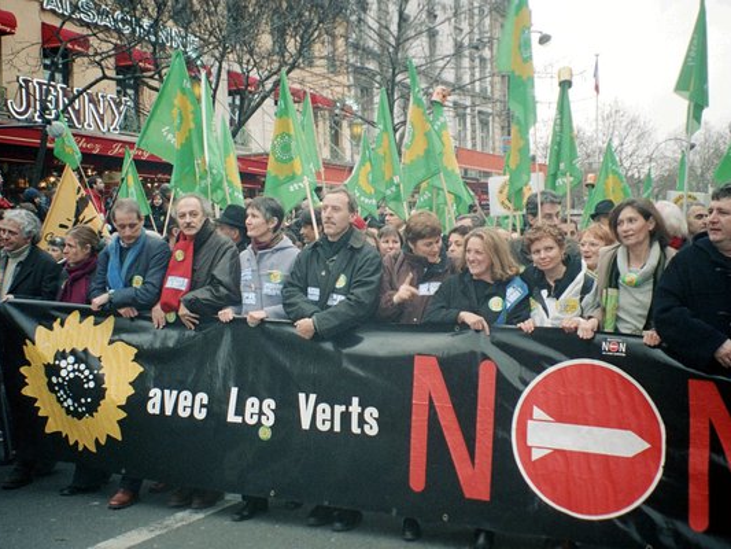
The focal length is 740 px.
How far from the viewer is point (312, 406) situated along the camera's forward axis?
4.37m

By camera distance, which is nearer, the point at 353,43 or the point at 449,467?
the point at 449,467

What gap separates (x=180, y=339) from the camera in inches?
188

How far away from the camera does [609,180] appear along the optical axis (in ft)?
37.3

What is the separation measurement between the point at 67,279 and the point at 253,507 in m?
2.40

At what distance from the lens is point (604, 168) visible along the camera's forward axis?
11425 mm

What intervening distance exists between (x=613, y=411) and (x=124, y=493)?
308cm

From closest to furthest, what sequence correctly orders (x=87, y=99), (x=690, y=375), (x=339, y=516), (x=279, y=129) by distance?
(x=690, y=375), (x=339, y=516), (x=279, y=129), (x=87, y=99)

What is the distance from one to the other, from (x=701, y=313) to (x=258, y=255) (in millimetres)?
2879

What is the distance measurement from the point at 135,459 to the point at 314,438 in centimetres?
129

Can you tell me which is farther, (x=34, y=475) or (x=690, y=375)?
(x=34, y=475)

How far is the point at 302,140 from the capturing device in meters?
7.49

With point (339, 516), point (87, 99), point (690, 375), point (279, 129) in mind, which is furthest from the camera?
point (87, 99)

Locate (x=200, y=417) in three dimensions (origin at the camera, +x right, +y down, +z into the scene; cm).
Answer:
(-103, 89, 464)

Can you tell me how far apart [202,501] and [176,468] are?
0.27 meters

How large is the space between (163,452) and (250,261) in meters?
1.38

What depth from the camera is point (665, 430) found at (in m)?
3.68

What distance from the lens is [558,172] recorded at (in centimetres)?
840

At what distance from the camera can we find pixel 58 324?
5.08 metres

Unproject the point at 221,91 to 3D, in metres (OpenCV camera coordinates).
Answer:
(-5.02, -6.38, 25.97)

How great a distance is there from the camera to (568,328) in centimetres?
388

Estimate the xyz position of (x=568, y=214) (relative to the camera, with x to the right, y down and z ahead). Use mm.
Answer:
(2110, -620, 7698)

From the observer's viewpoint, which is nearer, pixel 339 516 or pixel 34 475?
pixel 339 516
